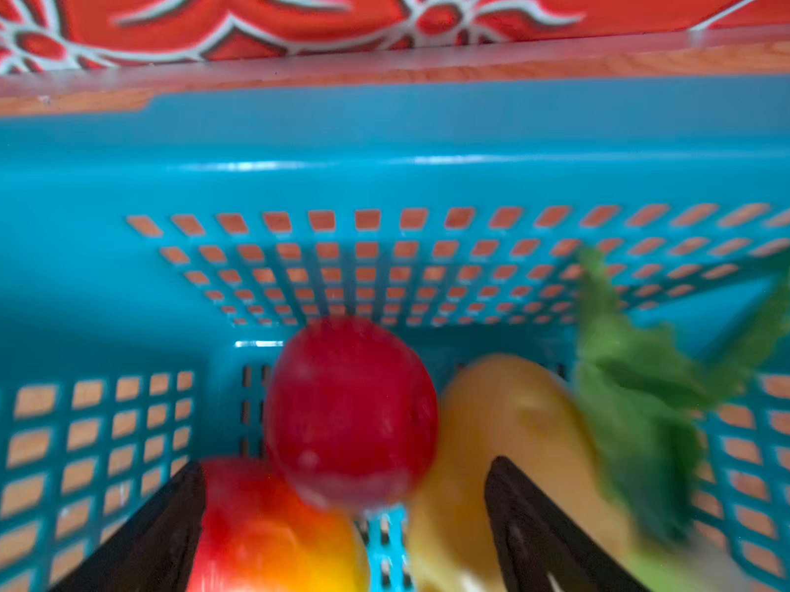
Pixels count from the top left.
For the red apple at (350, 410), is its width over 0.038 m?

yes

how far away is the red apple at (350, 410) from the camera in this shot
Measure in m.

0.096 m

How far apart, point to point, are the teal basket at (113, 255) and the red apple at (350, 410) (m)?

0.074 m

Camera distance of the teal basket (m)?

0.085 m

